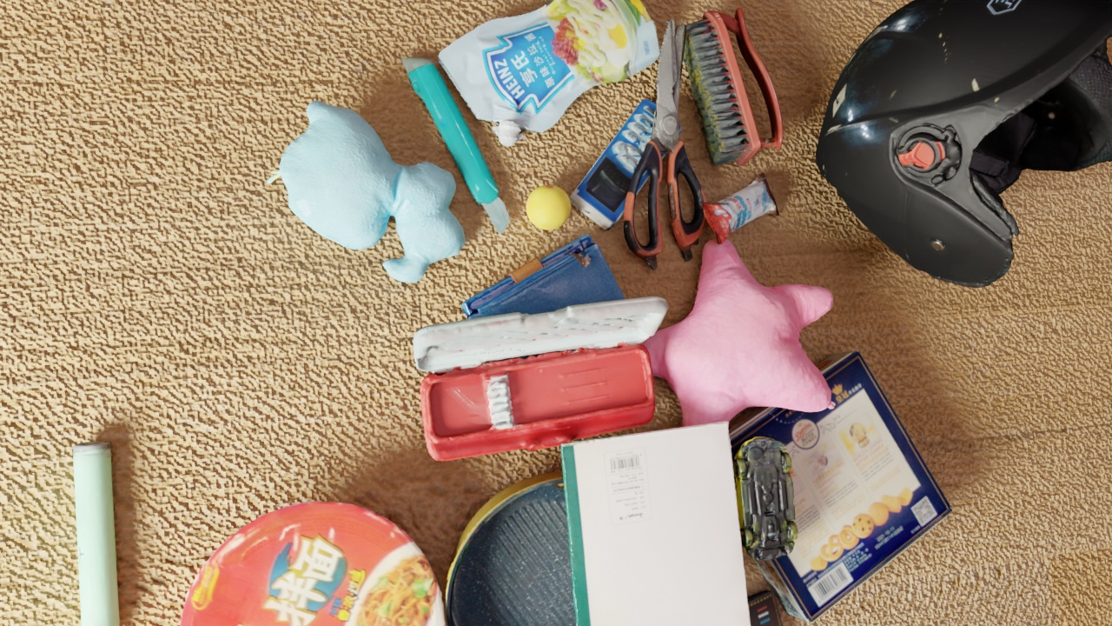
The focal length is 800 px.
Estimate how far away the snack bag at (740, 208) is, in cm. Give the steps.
Edges: (707, 225), (771, 192)
True size ≈ 6.8 cm
Apparent size = √((771 − 707)² + (225 − 192)²) = 72 px
Distance = focal length × true size ÷ apparent size = 800 × 6.8 ÷ 72 = 75.6 cm
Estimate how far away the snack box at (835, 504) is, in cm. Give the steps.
Edges: (762, 409), (872, 575)
True size ≈ 18.4 cm
Apparent size = √((872 − 762)² + (575 − 409)²) = 199 px
Distance = focal length × true size ÷ apparent size = 800 × 18.4 ÷ 199 = 74.0 cm
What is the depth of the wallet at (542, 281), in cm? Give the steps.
Edges: (462, 307), (617, 280)
True size ≈ 13.9 cm
Apparent size = √((617 − 462)² + (307 − 280)²) = 157 px
Distance = focal length × true size ÷ apparent size = 800 × 13.9 ÷ 157 = 70.8 cm
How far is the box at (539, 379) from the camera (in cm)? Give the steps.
Edges: (412, 344), (667, 311)
True size ≈ 21.1 cm
Apparent size = √((667 − 412)² + (344 − 311)²) = 257 px
Distance = focal length × true size ÷ apparent size = 800 × 21.1 ÷ 257 = 65.7 cm
